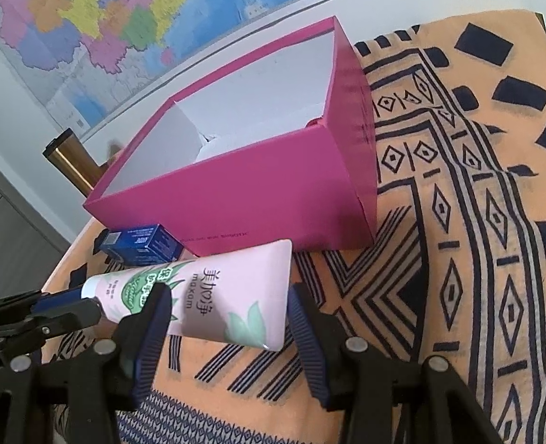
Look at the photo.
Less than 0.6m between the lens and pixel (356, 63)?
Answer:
Yes.
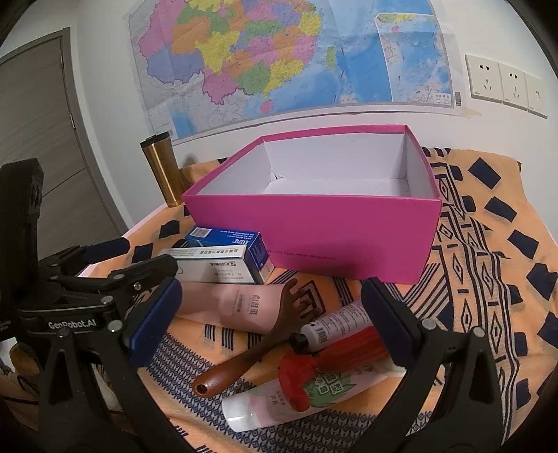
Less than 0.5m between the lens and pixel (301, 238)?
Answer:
Yes.
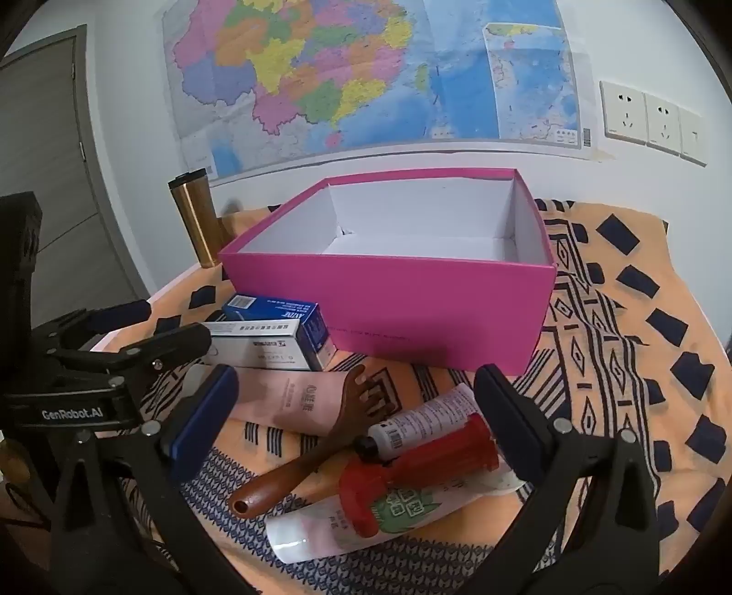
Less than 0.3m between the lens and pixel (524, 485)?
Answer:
Yes.
